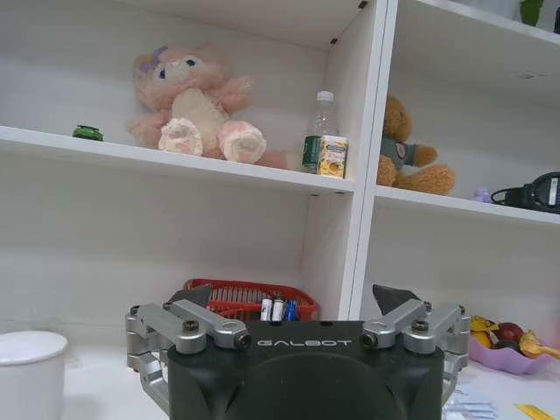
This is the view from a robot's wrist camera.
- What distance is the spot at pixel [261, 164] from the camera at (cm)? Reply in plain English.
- From where the picture was taken, the spot at pixel [261, 164] is about 70.5 centimeters away.
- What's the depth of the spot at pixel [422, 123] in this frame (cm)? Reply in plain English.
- Relative to the camera, the spot at pixel [422, 123] sits at a depth of 87.0 centimeters.
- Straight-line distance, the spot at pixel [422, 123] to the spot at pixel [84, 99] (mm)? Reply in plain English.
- The estimated distance from the spot at pixel [84, 99] to the spot at pixel [422, 123] is 782 millimeters.
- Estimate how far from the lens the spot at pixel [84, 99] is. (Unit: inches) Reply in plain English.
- The spot at pixel [84, 99] lies at roughly 27.1 inches from the camera.
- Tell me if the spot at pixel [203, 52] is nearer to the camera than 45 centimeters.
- No.
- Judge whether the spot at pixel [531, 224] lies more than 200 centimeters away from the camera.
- No.
